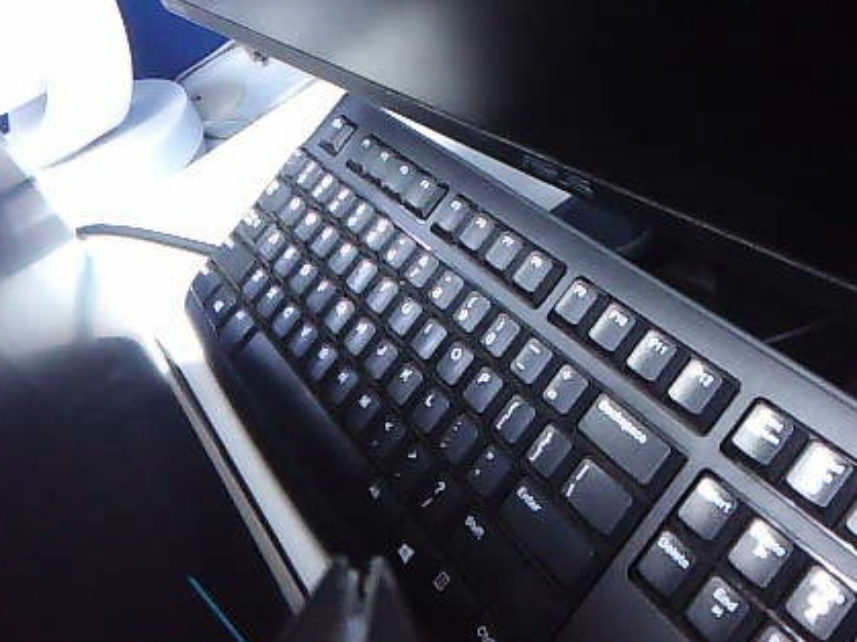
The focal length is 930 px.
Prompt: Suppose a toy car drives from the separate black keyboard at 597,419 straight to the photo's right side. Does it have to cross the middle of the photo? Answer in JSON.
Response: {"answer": "no"}

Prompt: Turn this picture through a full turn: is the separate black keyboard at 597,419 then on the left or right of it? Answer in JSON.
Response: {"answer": "right"}

